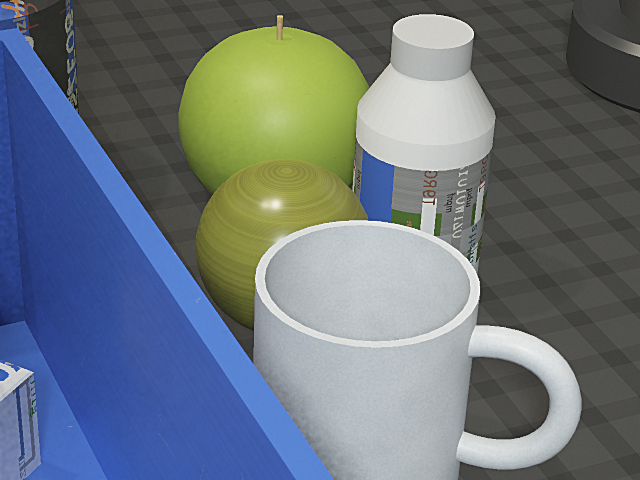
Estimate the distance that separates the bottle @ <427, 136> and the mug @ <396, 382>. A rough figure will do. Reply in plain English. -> The vector from the bottle @ <427, 136> to the mug @ <396, 382> has a length of 129 millimetres.
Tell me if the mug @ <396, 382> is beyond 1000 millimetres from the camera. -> No
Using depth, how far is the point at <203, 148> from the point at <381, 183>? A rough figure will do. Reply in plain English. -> The vector from the point at <203, 148> to the point at <381, 183> has a length of 86 millimetres.
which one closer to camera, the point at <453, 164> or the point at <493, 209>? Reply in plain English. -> From the camera's viewpoint, the closer of the point at <453, 164> and the point at <493, 209> is the point at <453, 164>.
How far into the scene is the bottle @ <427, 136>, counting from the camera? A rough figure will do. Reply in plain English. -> The camera's distance to the bottle @ <427, 136> comes out to 556 millimetres.
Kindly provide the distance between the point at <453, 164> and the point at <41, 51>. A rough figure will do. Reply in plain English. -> The 3D distance between the point at <453, 164> and the point at <41, 51> comes to 170 millimetres.
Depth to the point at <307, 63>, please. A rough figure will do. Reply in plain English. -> The depth at the point at <307, 63> is 613 millimetres.
